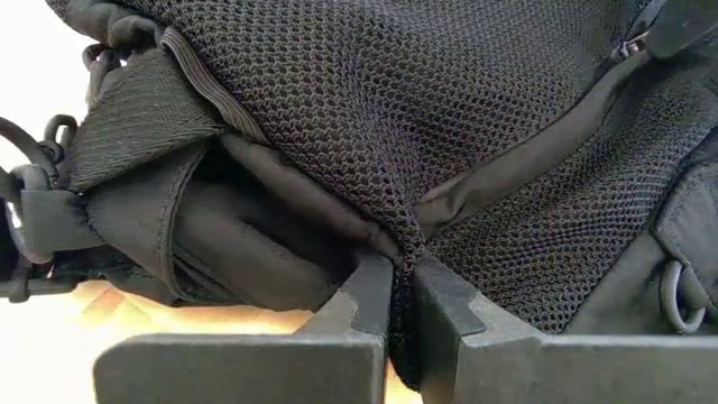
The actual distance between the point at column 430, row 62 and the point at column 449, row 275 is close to 68 millimeters.
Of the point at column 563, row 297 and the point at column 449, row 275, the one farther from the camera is the point at column 563, row 297.
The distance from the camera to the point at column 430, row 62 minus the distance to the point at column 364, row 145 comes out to 20 millimeters.
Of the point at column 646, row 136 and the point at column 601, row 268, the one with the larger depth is the point at column 646, row 136.
